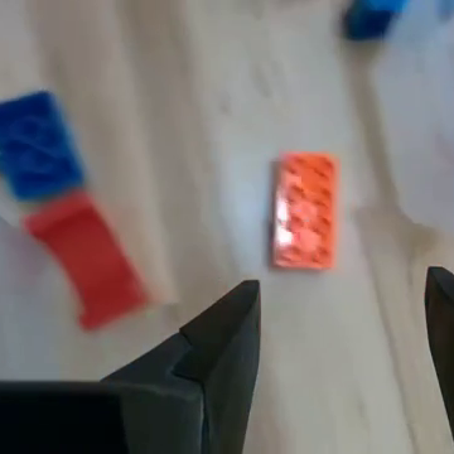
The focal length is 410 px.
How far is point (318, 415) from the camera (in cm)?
22.9
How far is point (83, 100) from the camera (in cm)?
22.5
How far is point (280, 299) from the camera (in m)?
0.233
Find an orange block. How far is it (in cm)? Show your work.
Position in the image: (307, 227)
Edge pixels: (303, 269), (305, 151)
Size in pixels = √((305 − 303)² + (269 − 151)²) = 118 px
True size ≈ 6.5 cm
Distance = focal length × true size ÷ size in pixels = 410 × 6.5 ÷ 118 = 22.6 cm
